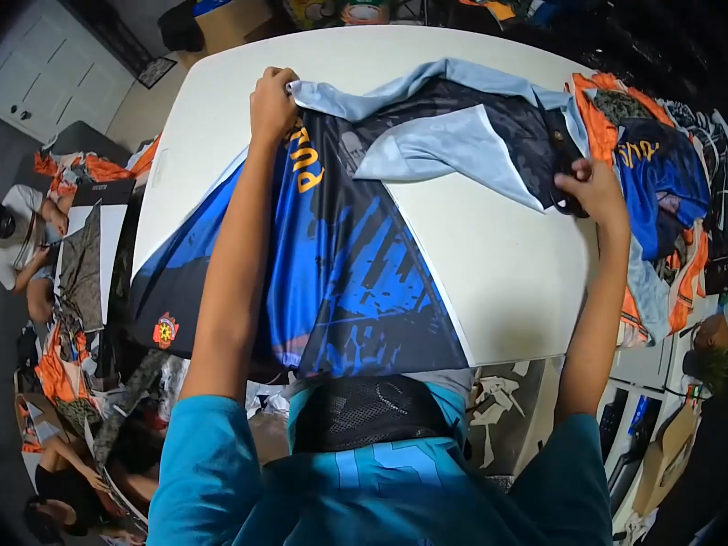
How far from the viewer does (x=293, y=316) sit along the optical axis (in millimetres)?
313

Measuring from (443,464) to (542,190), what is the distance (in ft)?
1.291

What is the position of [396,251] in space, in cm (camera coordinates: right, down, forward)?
(3.8, -2.5, 32.1)

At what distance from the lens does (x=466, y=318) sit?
303 millimetres

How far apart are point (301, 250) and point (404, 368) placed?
0.597ft

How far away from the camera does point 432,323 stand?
0.305m

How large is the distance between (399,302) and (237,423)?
8.27 inches

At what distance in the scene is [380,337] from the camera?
30.6 cm

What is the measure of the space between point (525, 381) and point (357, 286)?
1.061 m

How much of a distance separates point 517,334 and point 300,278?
26.9cm

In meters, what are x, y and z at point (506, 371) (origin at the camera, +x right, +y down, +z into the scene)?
(0.579, 0.398, 0.980)

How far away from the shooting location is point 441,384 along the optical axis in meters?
0.429

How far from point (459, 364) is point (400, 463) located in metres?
0.149

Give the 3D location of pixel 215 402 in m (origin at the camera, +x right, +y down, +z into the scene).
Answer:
(-0.124, 0.109, 0.192)

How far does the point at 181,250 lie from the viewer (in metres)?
0.332

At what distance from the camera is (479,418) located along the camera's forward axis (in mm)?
956

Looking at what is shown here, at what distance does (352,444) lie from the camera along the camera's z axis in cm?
30.0

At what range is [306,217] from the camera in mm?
336
